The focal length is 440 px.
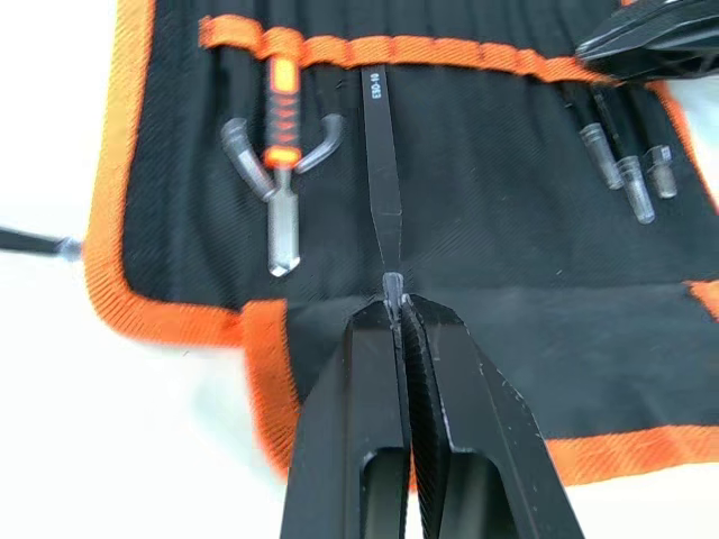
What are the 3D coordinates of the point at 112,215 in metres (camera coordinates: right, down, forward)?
(-0.065, -0.014, 0.116)

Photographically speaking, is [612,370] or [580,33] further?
[580,33]

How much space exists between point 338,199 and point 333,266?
0.02 metres

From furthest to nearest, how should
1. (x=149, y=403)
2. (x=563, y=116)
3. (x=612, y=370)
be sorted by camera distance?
(x=563, y=116) → (x=612, y=370) → (x=149, y=403)

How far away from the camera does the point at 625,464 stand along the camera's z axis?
0.12 m

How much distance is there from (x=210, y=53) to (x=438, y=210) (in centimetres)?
8.8

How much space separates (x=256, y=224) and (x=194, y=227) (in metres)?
0.02

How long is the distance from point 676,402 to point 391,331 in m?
0.11

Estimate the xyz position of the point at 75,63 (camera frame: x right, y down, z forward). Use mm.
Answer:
(-86, -63, 133)

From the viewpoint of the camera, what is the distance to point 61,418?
0.10 m

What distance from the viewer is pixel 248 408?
110mm

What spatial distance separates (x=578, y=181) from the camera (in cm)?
15.5

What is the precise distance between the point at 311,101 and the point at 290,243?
5.3 cm

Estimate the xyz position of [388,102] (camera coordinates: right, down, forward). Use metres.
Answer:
(0.009, -0.055, 0.146)

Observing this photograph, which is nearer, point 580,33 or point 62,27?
point 62,27

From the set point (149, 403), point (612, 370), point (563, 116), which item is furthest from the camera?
point (563, 116)

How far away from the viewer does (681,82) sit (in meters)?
0.19

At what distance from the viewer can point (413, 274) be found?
131mm

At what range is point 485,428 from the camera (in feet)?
0.20

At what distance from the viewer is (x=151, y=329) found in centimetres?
11.2

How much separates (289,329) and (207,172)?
5.1 cm

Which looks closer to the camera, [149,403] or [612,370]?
[149,403]

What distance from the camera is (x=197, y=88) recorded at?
5.25 inches
